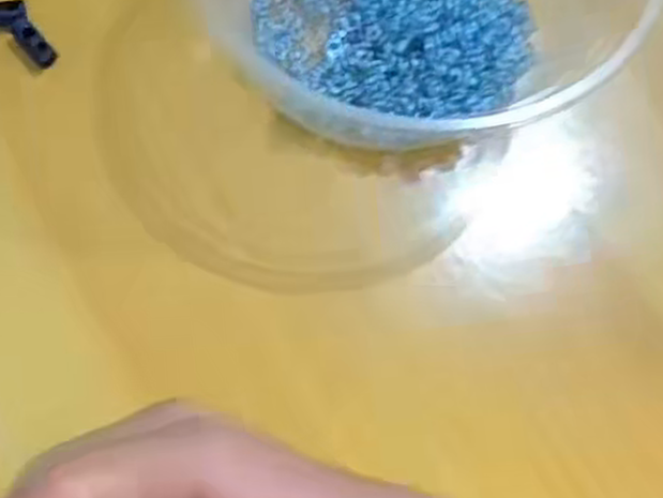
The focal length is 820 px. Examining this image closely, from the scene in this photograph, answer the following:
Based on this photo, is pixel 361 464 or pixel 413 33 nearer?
pixel 361 464

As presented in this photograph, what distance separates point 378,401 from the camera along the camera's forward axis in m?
0.259

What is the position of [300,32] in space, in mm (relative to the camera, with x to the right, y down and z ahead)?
(-12, -74, 289)

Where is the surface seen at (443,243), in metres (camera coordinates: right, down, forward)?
(0.035, -0.001, 0.279)

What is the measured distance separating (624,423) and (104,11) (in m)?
0.217

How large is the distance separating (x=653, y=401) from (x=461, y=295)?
6.4cm

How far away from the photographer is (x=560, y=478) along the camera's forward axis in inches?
10.36

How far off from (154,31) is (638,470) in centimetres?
21.1

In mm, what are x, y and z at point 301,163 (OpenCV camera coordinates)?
(-11, -29, 285)

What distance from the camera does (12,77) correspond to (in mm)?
271

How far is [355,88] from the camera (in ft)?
0.917

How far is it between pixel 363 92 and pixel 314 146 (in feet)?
0.078

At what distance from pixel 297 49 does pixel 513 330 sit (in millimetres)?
116

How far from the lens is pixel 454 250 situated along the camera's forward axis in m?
0.279

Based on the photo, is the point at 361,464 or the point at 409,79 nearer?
the point at 361,464

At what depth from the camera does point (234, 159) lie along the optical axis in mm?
282

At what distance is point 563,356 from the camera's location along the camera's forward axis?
0.895ft

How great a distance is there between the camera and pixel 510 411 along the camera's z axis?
265mm

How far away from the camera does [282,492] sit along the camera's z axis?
0.471 ft
